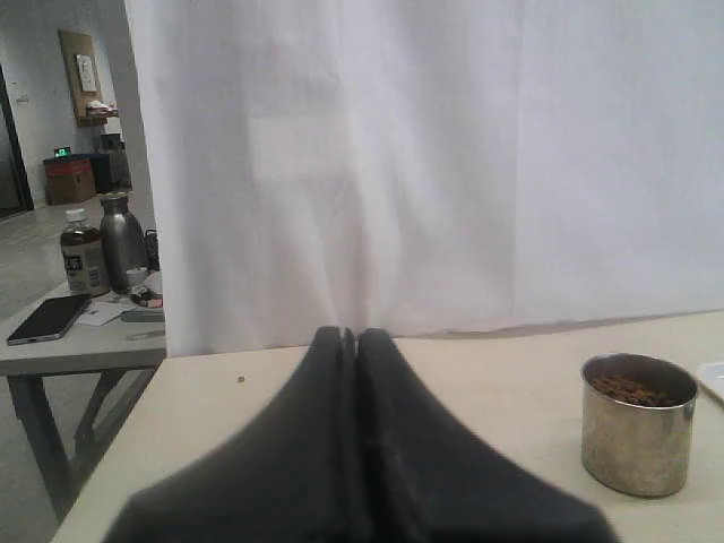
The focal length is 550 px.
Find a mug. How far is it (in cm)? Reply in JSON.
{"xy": [636, 442], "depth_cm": 41.3}
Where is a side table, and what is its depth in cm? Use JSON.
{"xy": [68, 341], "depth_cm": 81.8}
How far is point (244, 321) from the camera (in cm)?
70.7
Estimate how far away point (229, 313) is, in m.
0.70
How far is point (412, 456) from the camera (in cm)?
6.8
